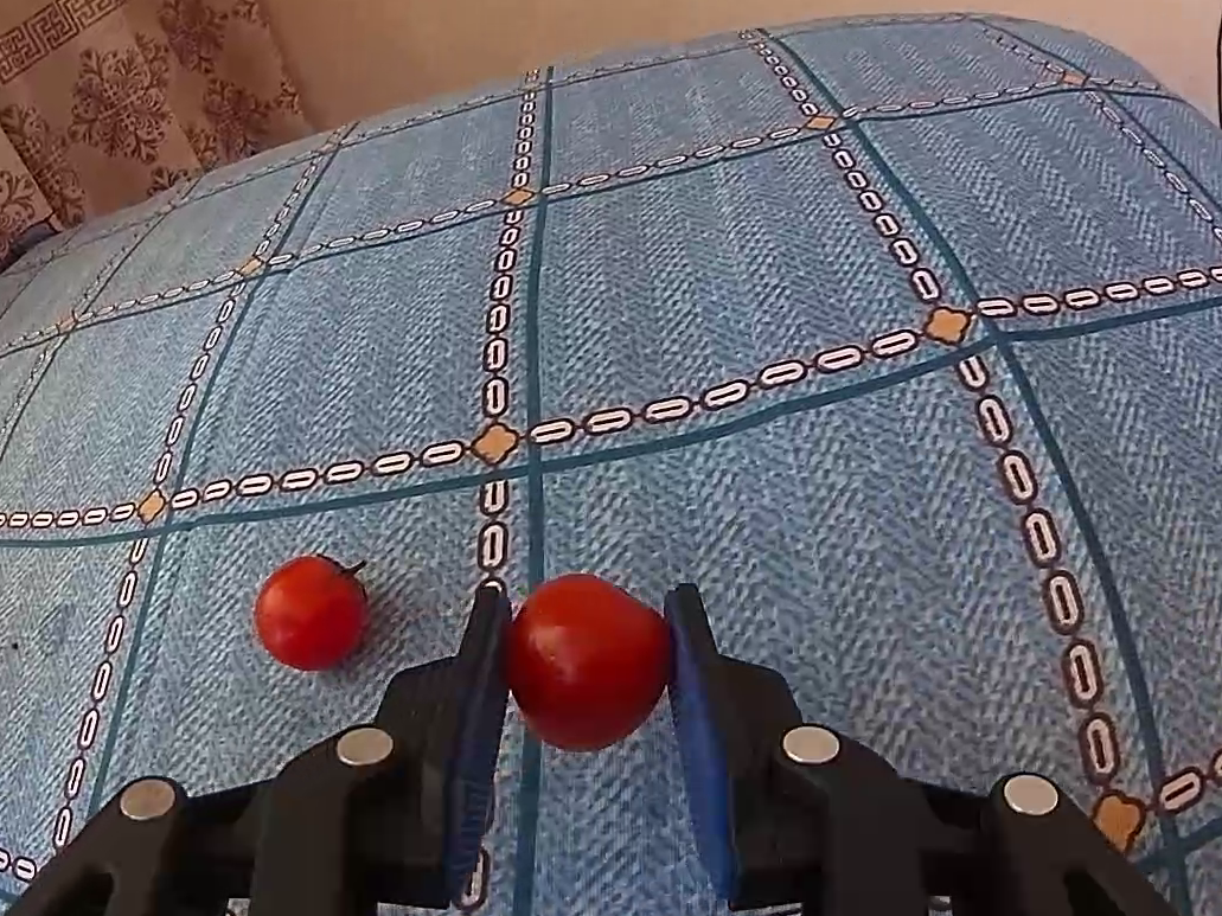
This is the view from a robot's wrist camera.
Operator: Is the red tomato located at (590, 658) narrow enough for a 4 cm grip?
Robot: yes
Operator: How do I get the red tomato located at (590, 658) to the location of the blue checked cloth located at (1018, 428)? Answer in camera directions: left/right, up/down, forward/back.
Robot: right: 10.2 cm, up: 3.4 cm, forward: 4.6 cm
